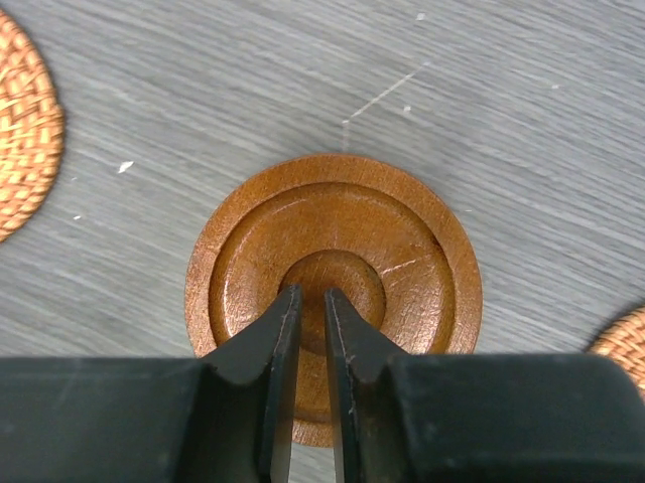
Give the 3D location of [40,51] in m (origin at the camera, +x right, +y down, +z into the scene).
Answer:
(-0.106, -0.075, 0.151)

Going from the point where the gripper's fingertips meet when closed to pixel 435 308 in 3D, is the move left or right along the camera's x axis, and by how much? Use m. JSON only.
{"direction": "right", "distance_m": 0.044}

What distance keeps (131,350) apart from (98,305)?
0.022 meters

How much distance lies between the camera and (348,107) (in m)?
0.151

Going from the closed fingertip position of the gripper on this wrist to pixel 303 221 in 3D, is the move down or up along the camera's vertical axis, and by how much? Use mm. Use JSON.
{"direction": "up", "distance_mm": 26}

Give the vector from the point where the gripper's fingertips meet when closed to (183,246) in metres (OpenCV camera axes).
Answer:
(-0.050, -0.018, 0.006)

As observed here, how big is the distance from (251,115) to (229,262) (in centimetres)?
5.7

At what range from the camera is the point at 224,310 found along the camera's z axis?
14.4cm

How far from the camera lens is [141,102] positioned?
152 millimetres

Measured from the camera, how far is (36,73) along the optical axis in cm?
14.6

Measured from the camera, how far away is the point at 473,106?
150 mm

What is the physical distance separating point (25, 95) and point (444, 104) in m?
0.158

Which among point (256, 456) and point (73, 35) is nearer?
point (256, 456)

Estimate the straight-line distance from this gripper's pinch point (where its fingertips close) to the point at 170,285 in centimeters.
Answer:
5.6

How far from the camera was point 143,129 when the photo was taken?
152 mm

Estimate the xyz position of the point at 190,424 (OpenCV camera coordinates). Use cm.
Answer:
(-1.1, 1.6, 3.5)

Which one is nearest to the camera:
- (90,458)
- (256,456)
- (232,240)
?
(90,458)

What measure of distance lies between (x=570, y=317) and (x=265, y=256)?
122mm

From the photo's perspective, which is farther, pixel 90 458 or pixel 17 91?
pixel 17 91

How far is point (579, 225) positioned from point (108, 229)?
184mm

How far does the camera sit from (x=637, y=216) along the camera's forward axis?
5.96 inches

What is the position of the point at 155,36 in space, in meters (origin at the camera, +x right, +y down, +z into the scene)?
(-0.062, -0.080, 0.150)

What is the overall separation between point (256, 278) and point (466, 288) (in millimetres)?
74

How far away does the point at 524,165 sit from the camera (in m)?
0.151

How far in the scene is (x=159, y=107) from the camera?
152 millimetres

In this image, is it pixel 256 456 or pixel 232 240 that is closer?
pixel 256 456

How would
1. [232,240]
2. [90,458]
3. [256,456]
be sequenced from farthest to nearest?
[232,240] > [256,456] > [90,458]
